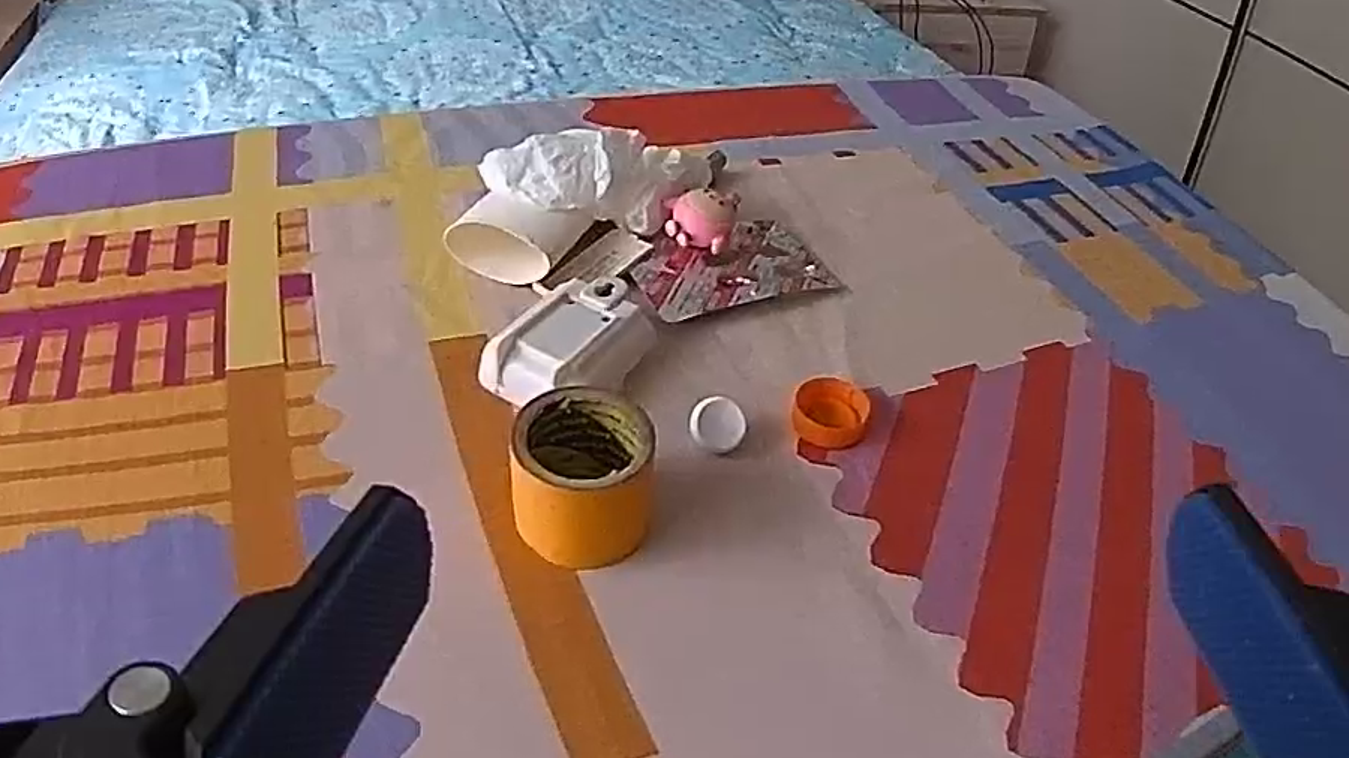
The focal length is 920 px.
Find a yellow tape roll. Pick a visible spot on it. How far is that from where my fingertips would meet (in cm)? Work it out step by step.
Where the fingertips would meet: pixel (800, 482), depth ≈ 13.1 cm
Yellow tape roll: pixel (580, 445), depth ≈ 30.2 cm
Forward = object depth - fingertip depth = 30.2 - 13.1 = 17.1 cm
Right of the fingertips ≈ -7.5 cm
Down from the fingertips ≈ 3.4 cm
Distance = √(forward² + right² + down²) = √(17.1² + (-7.5)² + 3.4²) = 19.0 cm
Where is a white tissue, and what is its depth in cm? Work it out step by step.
Location: (606, 174)
Edge pixels: (497, 148), (679, 192)
Span in the image = √((679 - 497)² + (192 - 148)²) = 187 px
Physical span ≈ 8.8 cm
Distance = focal length × physical span / span in the image = 920 × 8.8 / 187 = 43.3 cm
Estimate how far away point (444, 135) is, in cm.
49.5
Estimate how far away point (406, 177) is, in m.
0.452
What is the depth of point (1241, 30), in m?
1.884
